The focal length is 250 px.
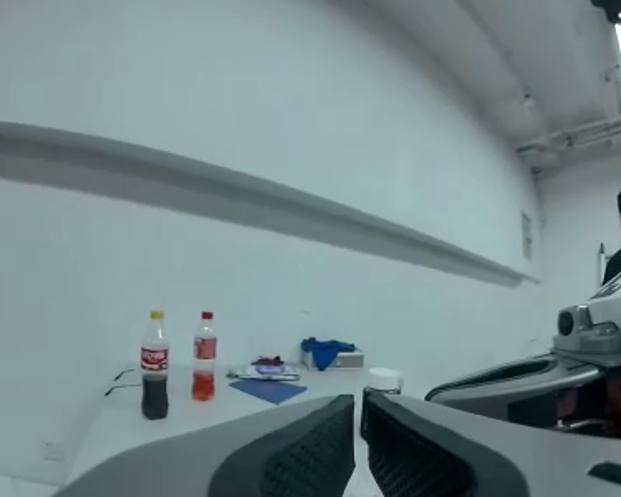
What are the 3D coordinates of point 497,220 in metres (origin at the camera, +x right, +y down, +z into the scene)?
(1.634, -0.276, 1.878)

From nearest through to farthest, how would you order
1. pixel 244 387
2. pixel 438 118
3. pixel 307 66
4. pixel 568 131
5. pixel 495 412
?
pixel 495 412, pixel 244 387, pixel 307 66, pixel 438 118, pixel 568 131

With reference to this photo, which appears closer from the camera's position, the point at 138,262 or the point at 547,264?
the point at 138,262

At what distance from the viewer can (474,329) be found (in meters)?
1.773

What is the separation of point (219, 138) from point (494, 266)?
2234 mm

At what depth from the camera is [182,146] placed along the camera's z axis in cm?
86.5

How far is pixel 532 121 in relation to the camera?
75.62 inches

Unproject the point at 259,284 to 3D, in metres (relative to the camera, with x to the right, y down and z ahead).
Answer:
(-0.219, 0.151, 1.076)

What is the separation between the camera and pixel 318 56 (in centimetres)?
118.0

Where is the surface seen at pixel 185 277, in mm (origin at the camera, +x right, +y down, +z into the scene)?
(-483, 107, 951)

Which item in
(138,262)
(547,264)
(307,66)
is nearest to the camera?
(138,262)

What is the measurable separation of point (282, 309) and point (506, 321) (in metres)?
2.389

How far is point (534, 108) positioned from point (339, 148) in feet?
7.080

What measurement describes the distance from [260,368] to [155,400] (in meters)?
0.458

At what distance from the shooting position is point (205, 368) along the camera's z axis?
63.4 centimetres

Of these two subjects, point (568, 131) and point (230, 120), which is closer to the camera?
point (230, 120)

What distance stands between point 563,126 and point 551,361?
3.607 metres

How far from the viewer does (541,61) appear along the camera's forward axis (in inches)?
56.47

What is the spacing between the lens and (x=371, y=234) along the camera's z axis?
1.384 metres

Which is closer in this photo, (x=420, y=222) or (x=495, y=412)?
(x=495, y=412)

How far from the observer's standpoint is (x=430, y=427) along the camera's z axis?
66mm

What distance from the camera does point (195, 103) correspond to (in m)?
0.899

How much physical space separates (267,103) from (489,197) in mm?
1896
